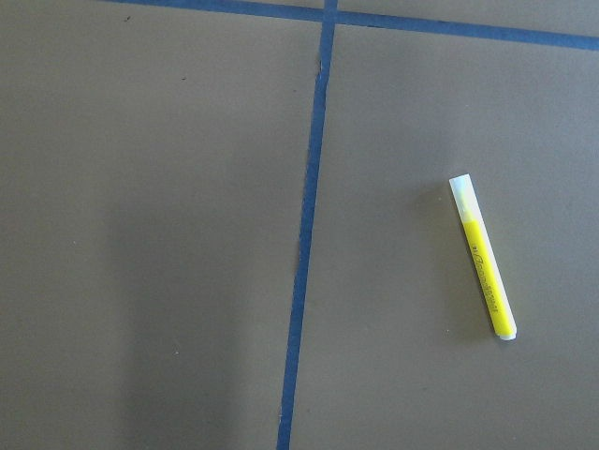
What is the Euclidean distance between the point at (189, 199) and the point at (237, 278), in millimetres?
Answer: 74 mm
The point at (391, 429) — depth, in millimetres?
Answer: 345 mm
How far from the camera would you say the point at (333, 40) is, in millimetres?
Answer: 340 mm
At what distance from the camera does the point at (322, 14) appear, in millimetres?
Answer: 339 mm
How far does the camera sit from the point at (126, 300), in millimetres?
Answer: 346 mm
camera to the point at (237, 278) distance pls
Measure in millimetres.
Answer: 344 mm
Please compute the straight-line distance between the point at (86, 246) and the point at (333, 40). Measure in millimetres.
Answer: 255 mm
